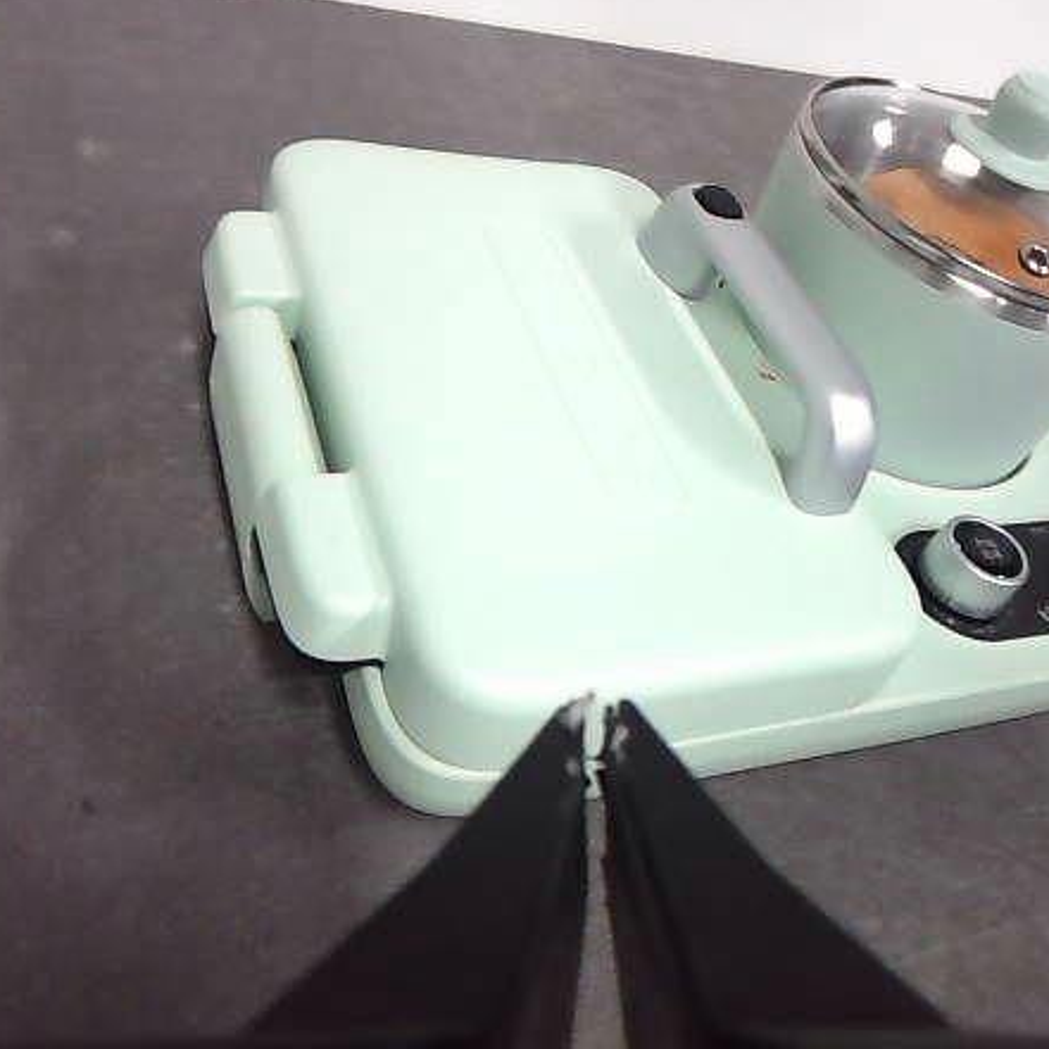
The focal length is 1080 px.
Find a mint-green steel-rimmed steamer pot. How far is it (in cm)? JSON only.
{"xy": [976, 346], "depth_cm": 38.4}
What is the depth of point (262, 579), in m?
0.330
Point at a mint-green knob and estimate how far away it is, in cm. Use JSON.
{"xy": [1014, 139], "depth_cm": 40.2}
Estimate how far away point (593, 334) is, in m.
0.382
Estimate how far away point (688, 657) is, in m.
0.293
